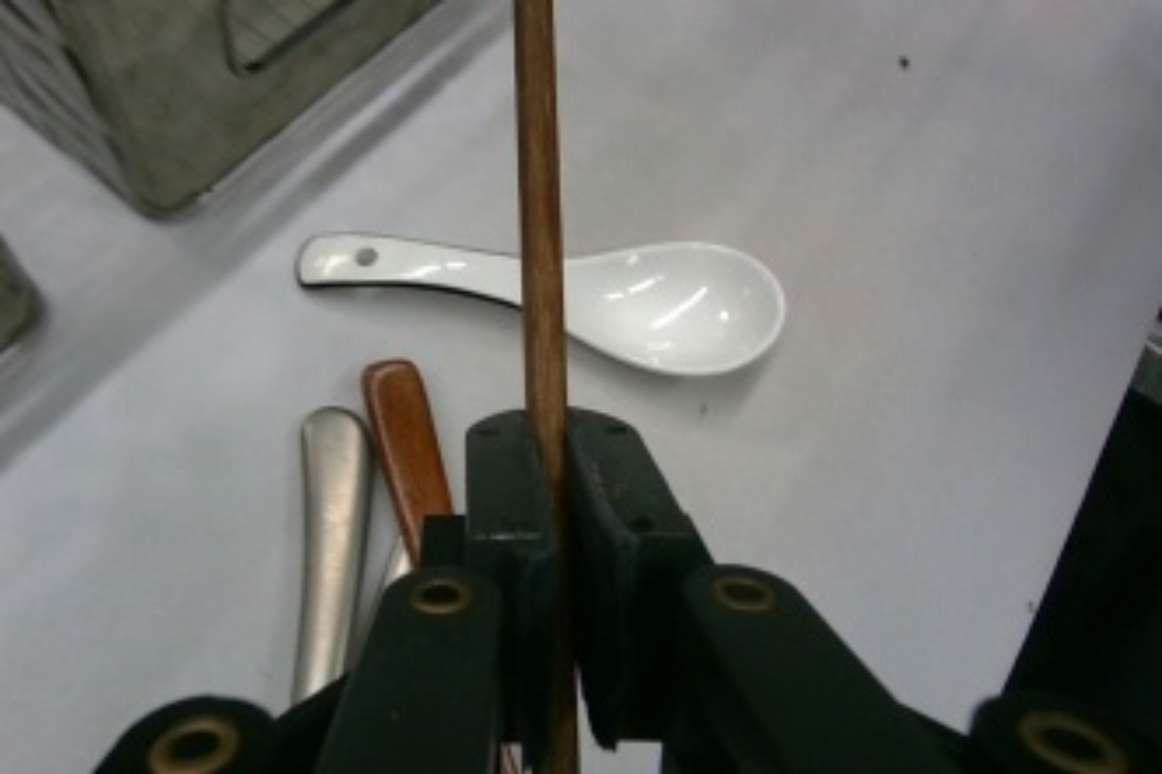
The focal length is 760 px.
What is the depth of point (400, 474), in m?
0.189
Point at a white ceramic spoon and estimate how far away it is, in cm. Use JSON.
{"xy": [677, 306], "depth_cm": 21.6}
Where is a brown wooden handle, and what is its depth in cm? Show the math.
Position in the image: (397, 404)
Edges: (384, 465), (438, 452)
Apparent span = √((438 - 384)² + (465 - 452)²) = 56 px
Actual span ≈ 1.4 cm
Depth = focal length · actual span / apparent span = 760 · 1.4 / 56 = 19.0 cm
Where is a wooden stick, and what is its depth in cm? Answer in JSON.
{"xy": [547, 267], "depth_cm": 9.9}
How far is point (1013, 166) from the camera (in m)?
0.276
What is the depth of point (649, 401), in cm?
21.9
